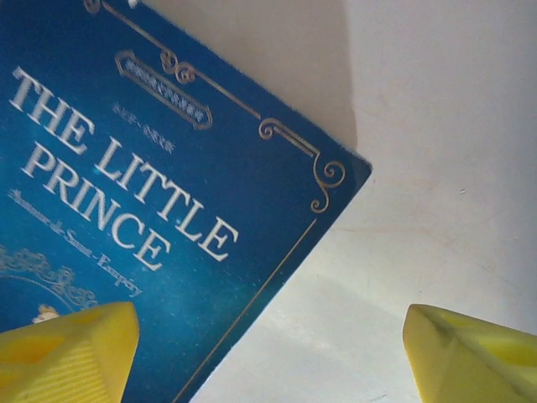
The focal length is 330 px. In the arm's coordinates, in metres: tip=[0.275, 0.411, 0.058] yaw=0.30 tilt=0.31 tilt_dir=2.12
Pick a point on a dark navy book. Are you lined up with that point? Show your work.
Dark navy book: at (164, 188)
Going straight down, the gripper lands at: (276, 287)
Error right in the picture ≈ -0.040 m
Error up in the picture ≈ 0.034 m
Picture right, in the arm's axes = (cos(yaw), sin(yaw)) = (cos(0.30), sin(0.30)) = (0.955, 0.296)
Picture up, in the arm's axes = (-sin(yaw), cos(yaw)) = (-0.296, 0.955)
Move = error right × picture right + error up × picture up = -0.040 × (0.955, 0.296) + 0.034 × (-0.296, 0.955) = (-0.048, 0.021) m
New position = tip + move = (0.275, 0.411) + (-0.048, 0.021) = (0.227, 0.432) m
Length of the move = √((-0.048)² + 0.021²) = 0.052 m
Lined up (within 0.02 m)? 0.052 ≥ 0.02, so no
